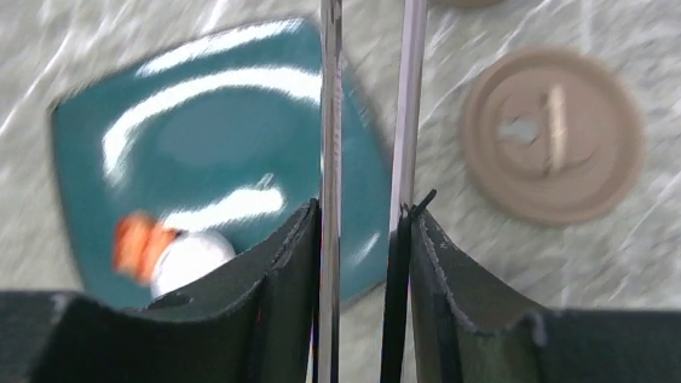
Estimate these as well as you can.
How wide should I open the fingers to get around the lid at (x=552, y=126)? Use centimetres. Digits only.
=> 12
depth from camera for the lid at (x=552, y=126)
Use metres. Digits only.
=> 0.28
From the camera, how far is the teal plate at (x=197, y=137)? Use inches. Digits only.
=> 11
